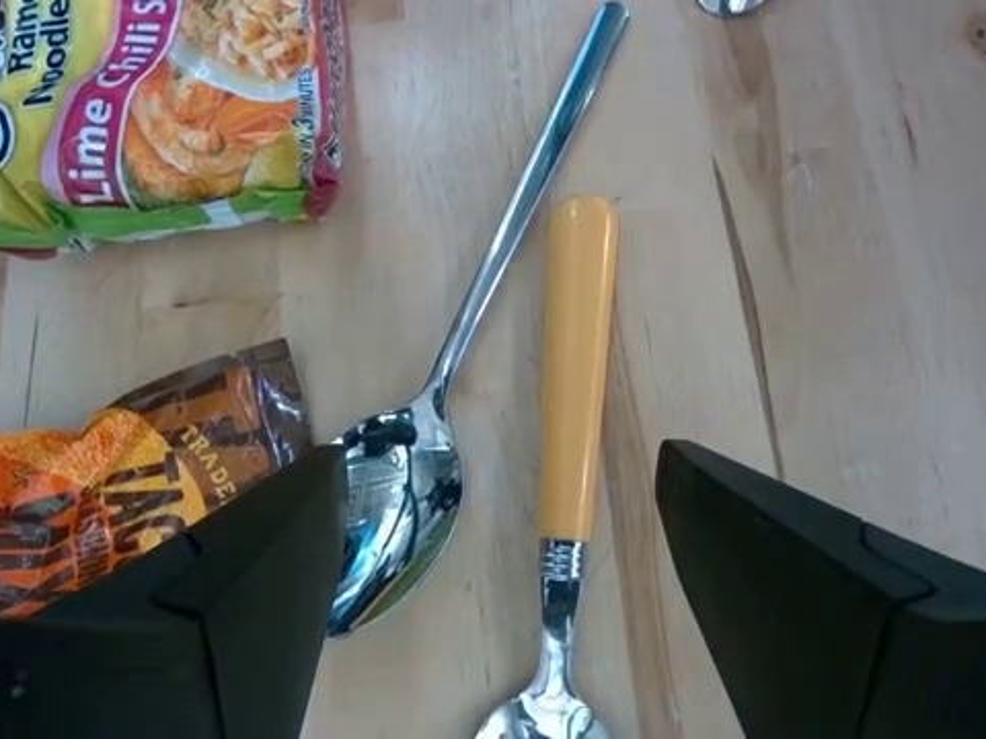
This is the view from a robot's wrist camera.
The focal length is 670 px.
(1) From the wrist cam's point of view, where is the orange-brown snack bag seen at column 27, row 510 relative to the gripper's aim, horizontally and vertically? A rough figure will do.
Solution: Left by 125 millimeters / down by 43 millimeters
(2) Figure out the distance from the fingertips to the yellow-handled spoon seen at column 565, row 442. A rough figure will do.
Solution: 66 millimeters
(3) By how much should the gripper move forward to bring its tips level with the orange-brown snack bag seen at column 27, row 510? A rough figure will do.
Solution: 57 millimeters
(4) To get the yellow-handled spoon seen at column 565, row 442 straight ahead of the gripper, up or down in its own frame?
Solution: Down
